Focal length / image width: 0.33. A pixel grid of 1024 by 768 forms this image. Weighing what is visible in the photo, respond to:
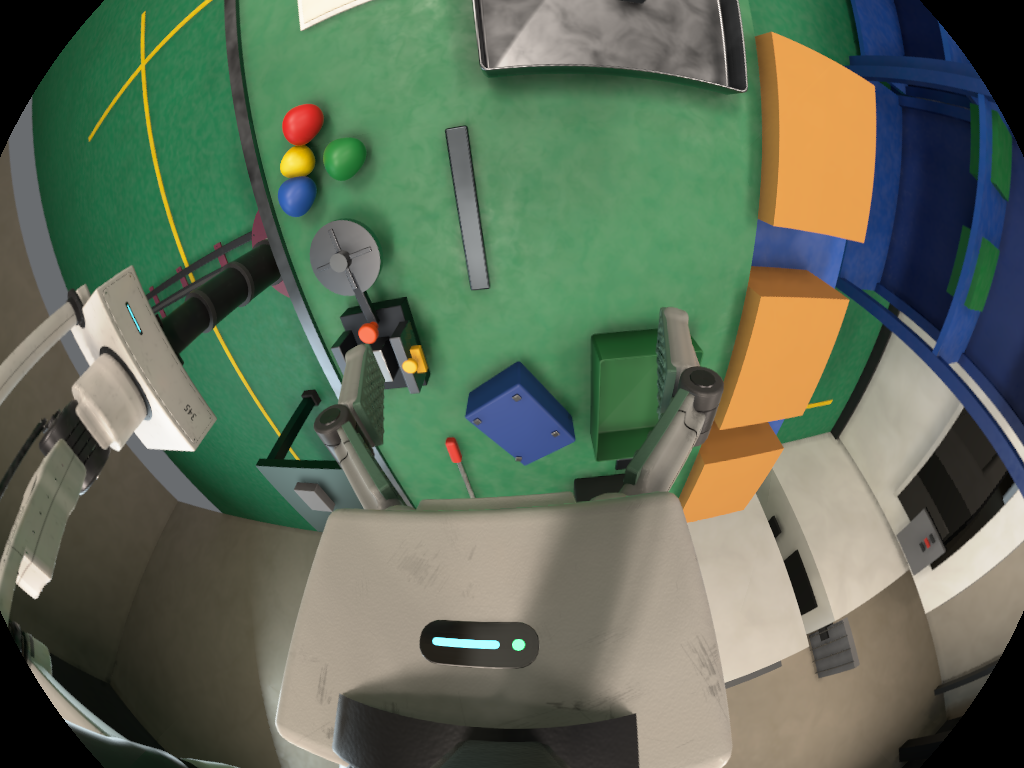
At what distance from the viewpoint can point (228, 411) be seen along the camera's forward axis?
6.384 feet

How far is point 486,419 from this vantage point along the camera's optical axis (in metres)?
0.663

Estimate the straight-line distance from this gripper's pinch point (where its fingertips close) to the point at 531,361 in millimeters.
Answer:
516

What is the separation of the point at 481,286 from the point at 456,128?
0.269 metres

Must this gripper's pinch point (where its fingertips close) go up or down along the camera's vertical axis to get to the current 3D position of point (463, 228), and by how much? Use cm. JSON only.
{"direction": "up", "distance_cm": 22.9}

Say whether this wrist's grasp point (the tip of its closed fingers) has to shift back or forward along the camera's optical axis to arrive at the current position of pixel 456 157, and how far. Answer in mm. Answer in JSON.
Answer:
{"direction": "forward", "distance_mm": 266}

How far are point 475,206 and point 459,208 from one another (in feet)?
0.084

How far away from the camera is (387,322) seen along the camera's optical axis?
22.56 inches

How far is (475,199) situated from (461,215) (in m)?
0.034

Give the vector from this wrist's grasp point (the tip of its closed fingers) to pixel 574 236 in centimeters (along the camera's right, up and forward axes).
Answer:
(10.2, 22.3, 35.5)

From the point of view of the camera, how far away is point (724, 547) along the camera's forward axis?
1.433 meters

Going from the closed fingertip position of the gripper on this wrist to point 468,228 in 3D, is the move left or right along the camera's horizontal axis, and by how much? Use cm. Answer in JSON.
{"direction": "left", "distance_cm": 7.0}

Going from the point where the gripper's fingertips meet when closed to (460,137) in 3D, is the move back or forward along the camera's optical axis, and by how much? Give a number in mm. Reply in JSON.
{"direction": "forward", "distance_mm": 246}

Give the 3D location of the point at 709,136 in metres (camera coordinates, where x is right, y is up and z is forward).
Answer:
(0.322, 0.404, 0.379)

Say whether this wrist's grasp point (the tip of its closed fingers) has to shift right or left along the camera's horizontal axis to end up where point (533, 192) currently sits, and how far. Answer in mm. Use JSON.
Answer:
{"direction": "right", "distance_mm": 33}

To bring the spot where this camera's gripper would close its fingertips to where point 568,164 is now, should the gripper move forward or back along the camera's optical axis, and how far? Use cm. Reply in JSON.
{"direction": "forward", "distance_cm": 28.0}

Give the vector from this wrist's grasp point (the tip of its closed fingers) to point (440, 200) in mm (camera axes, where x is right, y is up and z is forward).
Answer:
(-114, 274, 319)

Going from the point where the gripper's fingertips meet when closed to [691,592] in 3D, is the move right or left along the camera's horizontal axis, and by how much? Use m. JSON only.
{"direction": "right", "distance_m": 0.029}

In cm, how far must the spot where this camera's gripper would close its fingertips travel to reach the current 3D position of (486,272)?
42.4

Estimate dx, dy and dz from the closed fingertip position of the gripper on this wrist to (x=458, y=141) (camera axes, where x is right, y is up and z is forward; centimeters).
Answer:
(-8.0, 34.1, 25.0)
